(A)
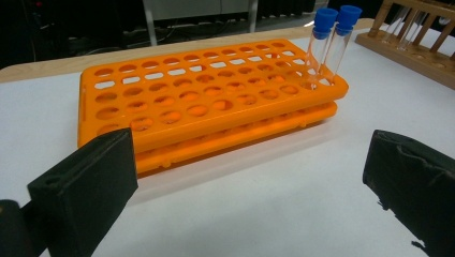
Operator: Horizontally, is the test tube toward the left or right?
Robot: right
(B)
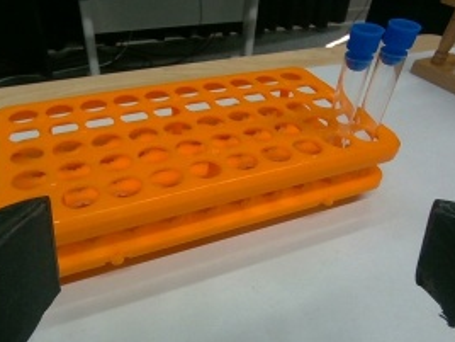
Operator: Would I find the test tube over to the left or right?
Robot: right
